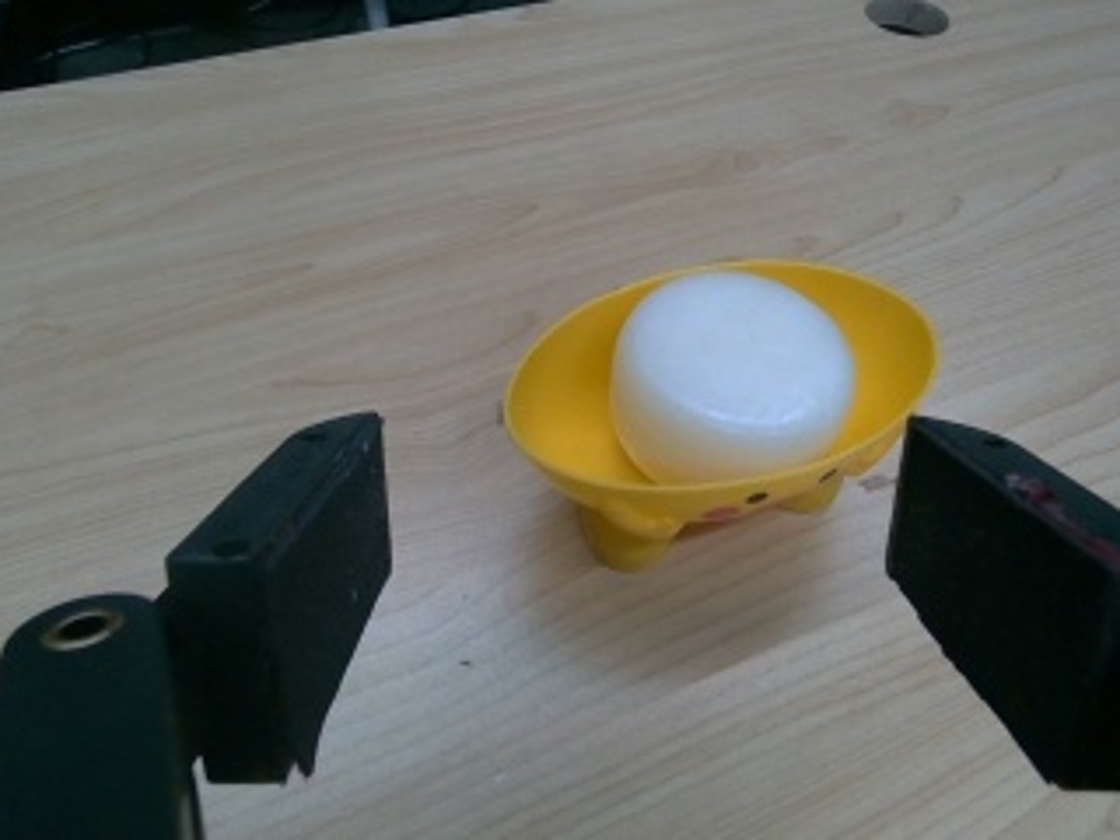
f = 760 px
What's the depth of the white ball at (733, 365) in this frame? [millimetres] approximately 198 mm
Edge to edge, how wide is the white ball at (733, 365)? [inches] approximately 2.5 in
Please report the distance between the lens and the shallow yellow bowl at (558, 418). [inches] approximately 8.6 in
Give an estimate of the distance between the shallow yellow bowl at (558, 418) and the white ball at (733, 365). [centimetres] approximately 5.2 cm
